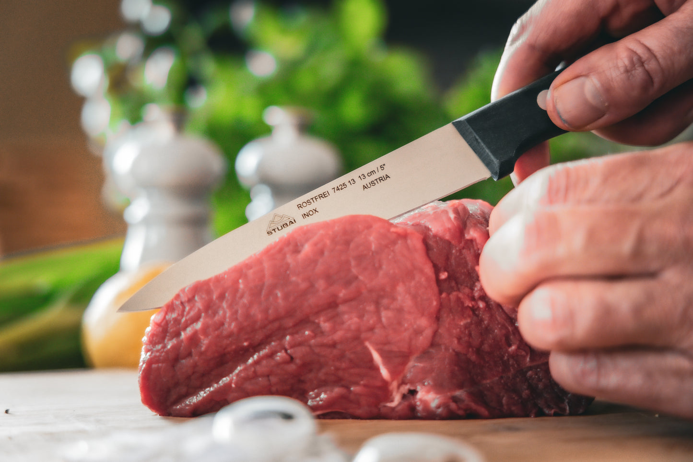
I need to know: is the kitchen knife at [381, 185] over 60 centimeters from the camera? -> no
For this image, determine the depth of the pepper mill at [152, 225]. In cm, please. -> 47.5 centimeters
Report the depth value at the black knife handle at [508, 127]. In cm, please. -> 27.1 centimeters
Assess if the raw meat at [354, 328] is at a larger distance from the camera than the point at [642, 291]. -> yes
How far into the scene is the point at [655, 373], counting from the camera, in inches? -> 8.7 inches
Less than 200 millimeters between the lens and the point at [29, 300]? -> no
